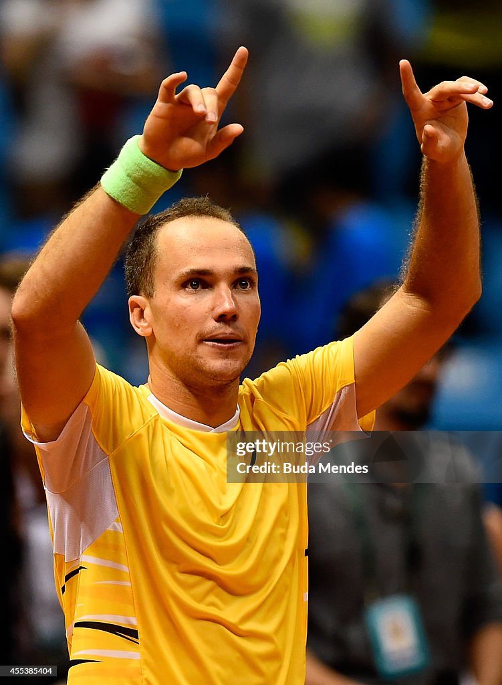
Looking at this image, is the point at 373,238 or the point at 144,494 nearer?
the point at 144,494

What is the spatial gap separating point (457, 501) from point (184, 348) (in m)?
2.81

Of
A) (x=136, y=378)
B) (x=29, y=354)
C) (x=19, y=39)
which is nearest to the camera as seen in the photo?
(x=29, y=354)

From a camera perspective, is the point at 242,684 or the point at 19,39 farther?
the point at 19,39

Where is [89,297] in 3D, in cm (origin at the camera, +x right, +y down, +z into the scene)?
(-37, -10, 466)

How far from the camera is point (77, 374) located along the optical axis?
4.86m

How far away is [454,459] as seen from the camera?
820cm

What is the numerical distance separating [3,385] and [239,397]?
2.61 metres

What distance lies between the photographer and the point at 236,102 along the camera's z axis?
12945 mm

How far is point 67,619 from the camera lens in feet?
17.7

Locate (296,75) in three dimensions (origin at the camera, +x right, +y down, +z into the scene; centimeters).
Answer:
(29, -168, 1273)

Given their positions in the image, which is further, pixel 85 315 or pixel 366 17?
pixel 366 17

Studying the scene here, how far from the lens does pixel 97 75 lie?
12516 millimetres

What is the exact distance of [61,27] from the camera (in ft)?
40.8

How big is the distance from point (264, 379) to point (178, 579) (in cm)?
110

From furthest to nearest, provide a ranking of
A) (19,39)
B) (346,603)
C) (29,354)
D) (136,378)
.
(19,39) > (136,378) > (346,603) > (29,354)

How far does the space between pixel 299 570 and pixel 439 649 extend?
2.43 m

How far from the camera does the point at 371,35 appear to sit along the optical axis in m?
13.3

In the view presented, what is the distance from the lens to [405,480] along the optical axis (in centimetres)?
790

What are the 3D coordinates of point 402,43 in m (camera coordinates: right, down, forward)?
(1.00, -1.97, 13.34)

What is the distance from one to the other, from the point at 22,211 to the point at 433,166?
285 inches

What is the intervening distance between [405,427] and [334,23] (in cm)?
547

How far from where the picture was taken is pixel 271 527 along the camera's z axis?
5.34 metres
